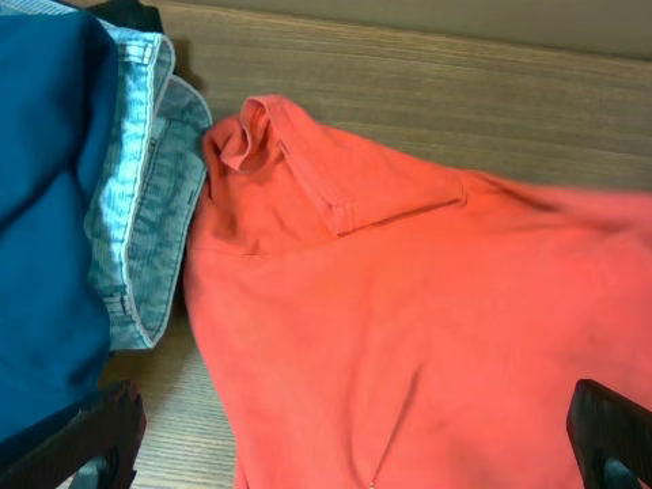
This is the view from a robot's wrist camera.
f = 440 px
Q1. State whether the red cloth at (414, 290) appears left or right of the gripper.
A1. right

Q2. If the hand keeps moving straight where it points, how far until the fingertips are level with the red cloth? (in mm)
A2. 205

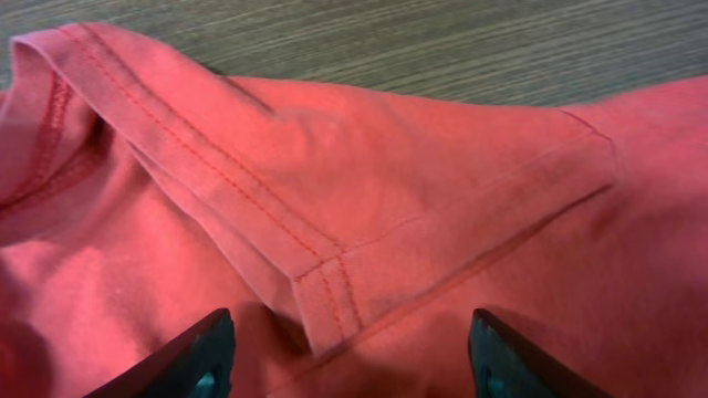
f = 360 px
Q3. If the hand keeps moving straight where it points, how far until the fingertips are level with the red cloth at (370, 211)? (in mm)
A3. 24

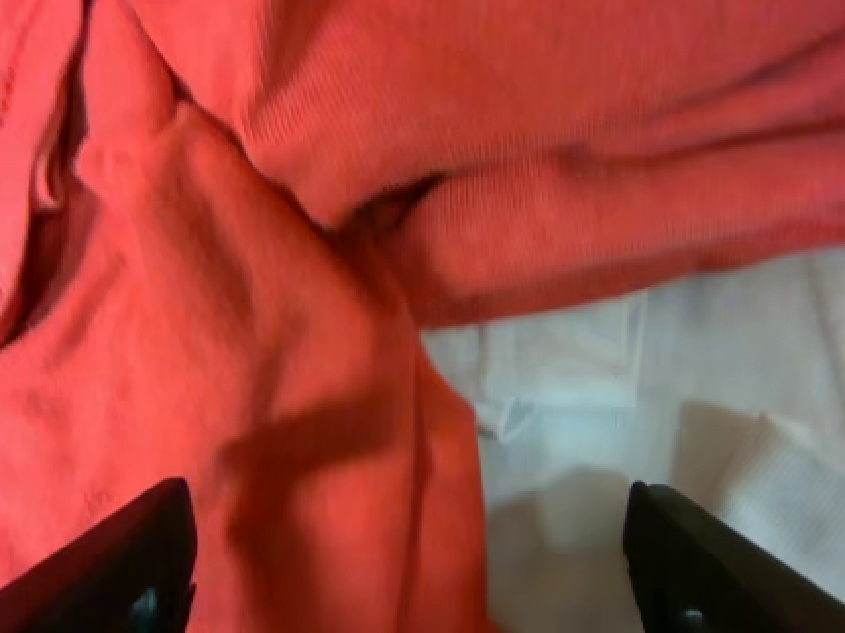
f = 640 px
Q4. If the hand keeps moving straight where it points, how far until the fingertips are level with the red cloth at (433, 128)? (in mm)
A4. 15

